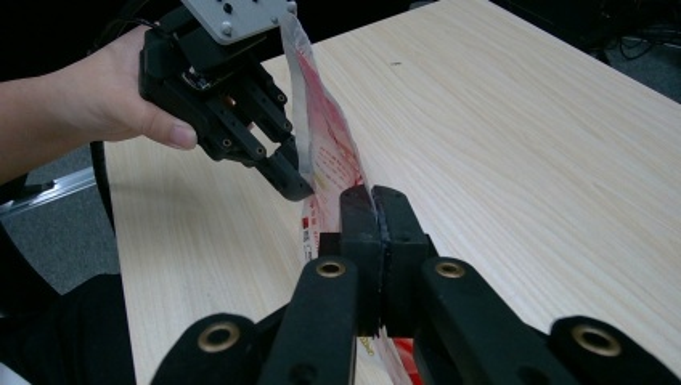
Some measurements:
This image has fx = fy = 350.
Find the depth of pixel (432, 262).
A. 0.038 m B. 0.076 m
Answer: B
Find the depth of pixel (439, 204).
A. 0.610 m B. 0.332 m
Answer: B
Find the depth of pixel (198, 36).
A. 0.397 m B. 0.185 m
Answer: B
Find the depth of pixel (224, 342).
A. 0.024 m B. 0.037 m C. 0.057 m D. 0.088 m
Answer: C
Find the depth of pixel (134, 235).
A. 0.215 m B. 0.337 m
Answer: B
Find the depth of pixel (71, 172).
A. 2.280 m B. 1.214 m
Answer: B
